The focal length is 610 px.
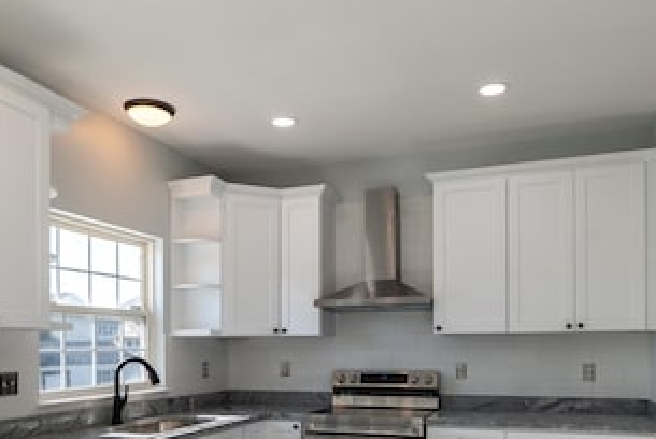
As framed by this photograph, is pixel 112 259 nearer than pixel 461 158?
Yes

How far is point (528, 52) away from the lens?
300 centimetres

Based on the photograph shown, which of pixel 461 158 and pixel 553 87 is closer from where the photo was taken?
pixel 553 87

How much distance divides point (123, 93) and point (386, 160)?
6.52ft

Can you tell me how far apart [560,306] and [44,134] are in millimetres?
2968

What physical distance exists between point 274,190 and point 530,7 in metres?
2.21

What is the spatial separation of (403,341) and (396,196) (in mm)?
1016

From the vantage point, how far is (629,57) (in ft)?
10.0

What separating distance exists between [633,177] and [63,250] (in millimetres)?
3245

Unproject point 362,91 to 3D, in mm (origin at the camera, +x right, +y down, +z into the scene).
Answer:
(171, -651, 3384)

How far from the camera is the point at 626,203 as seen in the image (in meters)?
3.68

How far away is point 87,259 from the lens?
3.49 metres

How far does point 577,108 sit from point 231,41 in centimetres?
205

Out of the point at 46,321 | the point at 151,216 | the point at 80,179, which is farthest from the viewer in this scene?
the point at 151,216

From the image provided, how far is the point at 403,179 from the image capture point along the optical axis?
4.53 meters

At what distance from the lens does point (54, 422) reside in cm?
292

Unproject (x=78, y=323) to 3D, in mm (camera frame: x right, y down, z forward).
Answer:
(-1423, 597, 3375)

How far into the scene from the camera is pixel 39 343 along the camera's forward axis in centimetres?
298

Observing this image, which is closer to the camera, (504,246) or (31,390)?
(31,390)

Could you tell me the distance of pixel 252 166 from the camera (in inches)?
187

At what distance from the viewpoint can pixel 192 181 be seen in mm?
4092

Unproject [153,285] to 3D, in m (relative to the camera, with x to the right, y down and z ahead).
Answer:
(-1.16, 0.44, 3.99)

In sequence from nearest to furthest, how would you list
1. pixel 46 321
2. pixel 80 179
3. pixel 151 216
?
pixel 46 321
pixel 80 179
pixel 151 216
